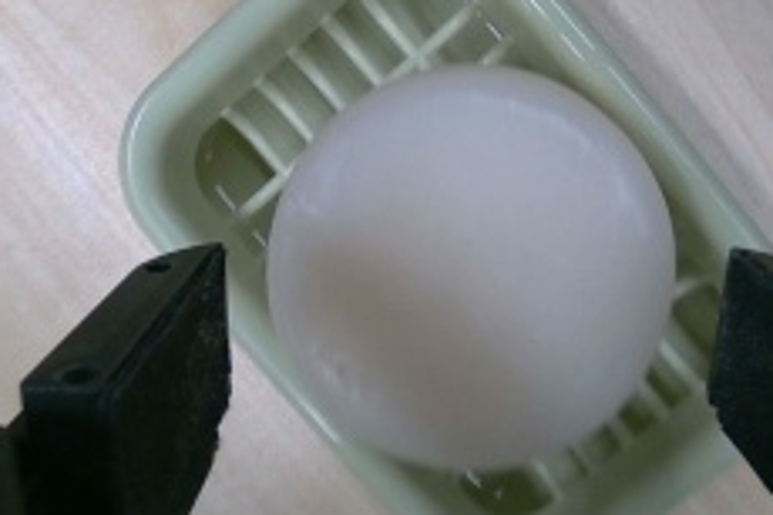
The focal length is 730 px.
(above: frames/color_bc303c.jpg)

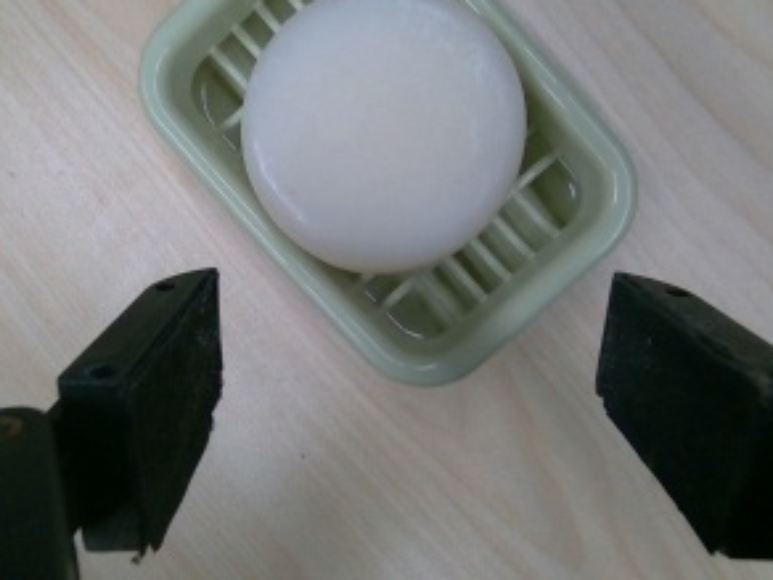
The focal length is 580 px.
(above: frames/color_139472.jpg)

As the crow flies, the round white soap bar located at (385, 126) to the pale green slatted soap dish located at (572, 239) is 60 mm.
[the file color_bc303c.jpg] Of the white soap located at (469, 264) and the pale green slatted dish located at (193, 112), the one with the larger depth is the pale green slatted dish.
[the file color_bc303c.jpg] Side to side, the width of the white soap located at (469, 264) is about 63 mm.
